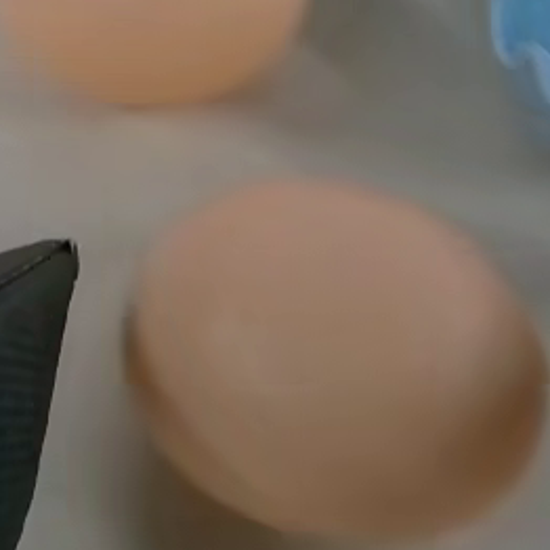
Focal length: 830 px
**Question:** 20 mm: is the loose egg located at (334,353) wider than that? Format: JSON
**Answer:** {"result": true}

